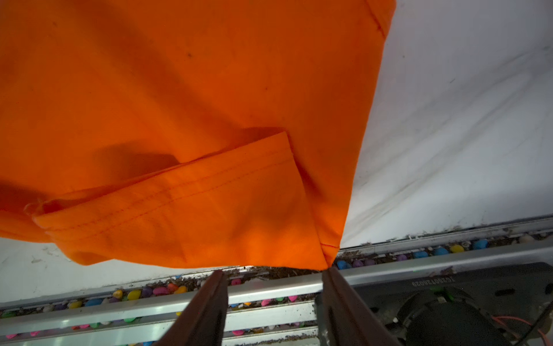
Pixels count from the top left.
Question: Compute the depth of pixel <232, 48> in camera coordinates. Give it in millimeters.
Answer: Approximately 113 mm.

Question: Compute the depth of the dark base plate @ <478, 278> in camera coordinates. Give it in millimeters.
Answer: Approximately 162 mm.

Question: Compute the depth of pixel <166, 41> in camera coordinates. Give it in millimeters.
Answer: Approximately 113 mm.

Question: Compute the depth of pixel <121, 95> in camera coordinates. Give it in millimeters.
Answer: Approximately 120 mm.

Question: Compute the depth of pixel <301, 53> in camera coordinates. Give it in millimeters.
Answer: Approximately 115 mm.

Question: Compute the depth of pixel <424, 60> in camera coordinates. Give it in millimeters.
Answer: Approximately 123 mm.

